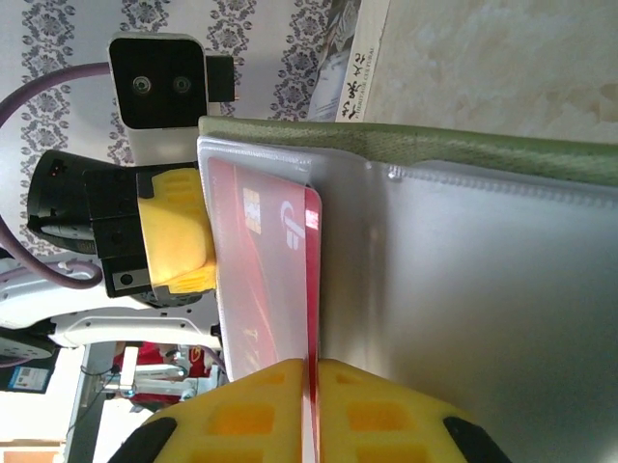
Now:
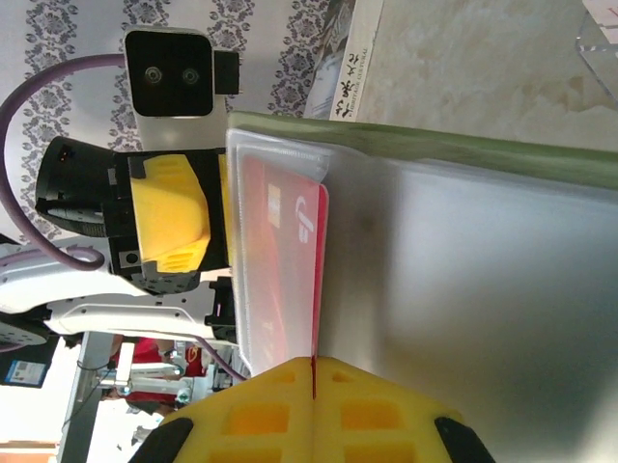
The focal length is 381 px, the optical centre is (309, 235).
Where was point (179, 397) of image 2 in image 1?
[183, 398]
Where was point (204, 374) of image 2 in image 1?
[207, 375]
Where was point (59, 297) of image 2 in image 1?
[63, 311]
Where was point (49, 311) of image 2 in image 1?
[53, 324]
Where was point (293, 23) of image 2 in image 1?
[295, 21]
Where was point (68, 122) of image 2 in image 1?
[67, 125]
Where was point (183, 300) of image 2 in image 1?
[189, 310]
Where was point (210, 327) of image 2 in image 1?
[216, 337]
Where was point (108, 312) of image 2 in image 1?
[112, 323]
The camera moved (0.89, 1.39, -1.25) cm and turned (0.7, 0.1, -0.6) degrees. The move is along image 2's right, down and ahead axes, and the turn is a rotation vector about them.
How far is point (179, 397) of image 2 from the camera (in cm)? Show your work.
In image 1: (183, 398)
Lens distortion: small
Corrected for the turn = (183, 398) rotated by (-0.7, -0.1, 0.6) degrees = (180, 402)
Parallax in y = 402 - 397 = 5 px, too small to triangulate
Depth by eye: about 132.5 cm
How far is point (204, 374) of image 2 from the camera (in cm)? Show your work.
In image 1: (207, 375)
Lens distortion: small
Corrected for the turn = (207, 375) rotated by (-0.7, -0.1, 0.6) degrees = (204, 379)
Parallax in y = 379 - 374 = 5 px, too small to triangulate
Depth by eye: about 143.4 cm
